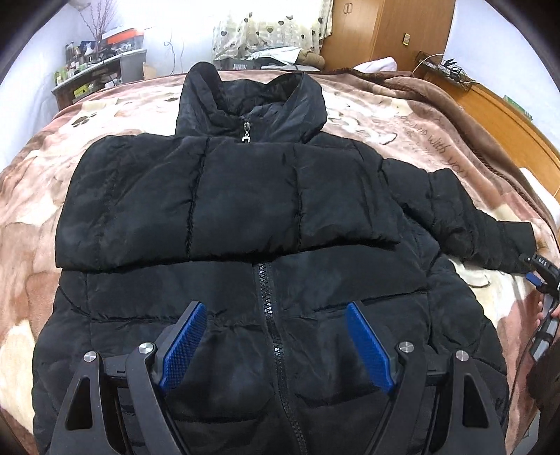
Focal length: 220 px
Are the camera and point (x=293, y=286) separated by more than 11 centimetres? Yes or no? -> yes
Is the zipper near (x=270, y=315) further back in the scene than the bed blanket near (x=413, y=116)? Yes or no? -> no
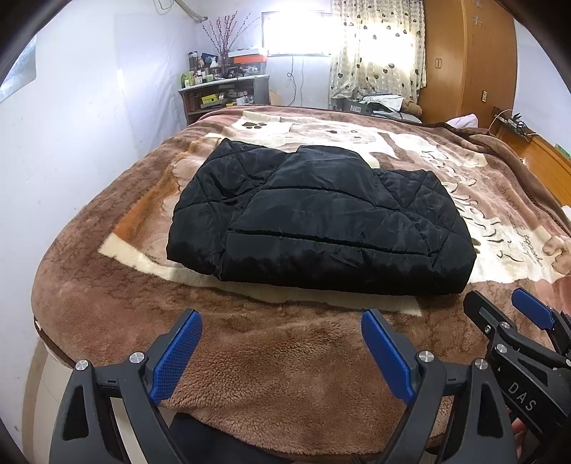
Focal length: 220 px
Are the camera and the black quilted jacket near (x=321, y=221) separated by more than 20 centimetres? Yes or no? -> yes
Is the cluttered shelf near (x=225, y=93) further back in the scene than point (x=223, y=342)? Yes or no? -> yes
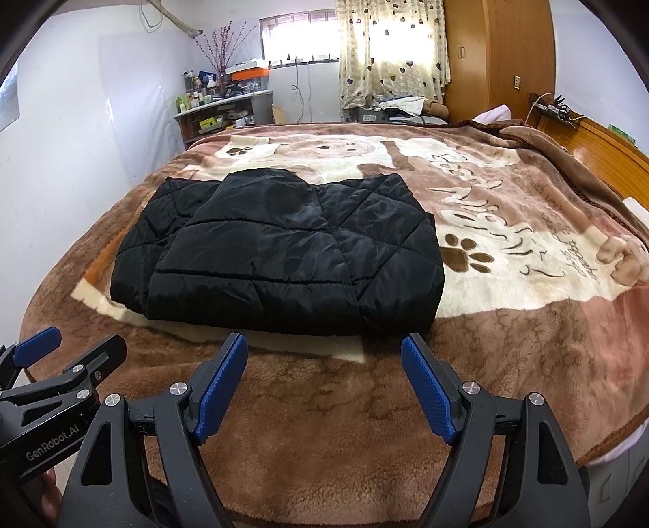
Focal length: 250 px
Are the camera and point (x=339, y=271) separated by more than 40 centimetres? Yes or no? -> no
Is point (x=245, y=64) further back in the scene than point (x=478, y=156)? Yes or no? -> yes
